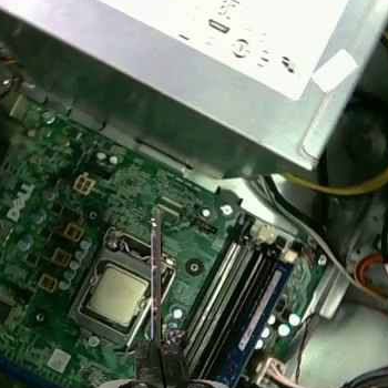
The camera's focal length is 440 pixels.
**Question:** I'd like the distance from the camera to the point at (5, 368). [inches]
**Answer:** I'd say 10.3 inches.

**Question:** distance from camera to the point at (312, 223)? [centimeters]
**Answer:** Estimated at 30.6 centimeters.

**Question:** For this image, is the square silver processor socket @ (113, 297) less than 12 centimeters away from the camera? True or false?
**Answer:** false

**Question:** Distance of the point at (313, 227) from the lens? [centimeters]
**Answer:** It's 30.5 centimeters away.

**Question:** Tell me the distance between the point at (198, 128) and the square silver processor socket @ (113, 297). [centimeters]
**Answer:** roughly 14.8 centimeters

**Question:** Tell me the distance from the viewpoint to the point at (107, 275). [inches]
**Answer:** Its depth is about 10.9 inches.

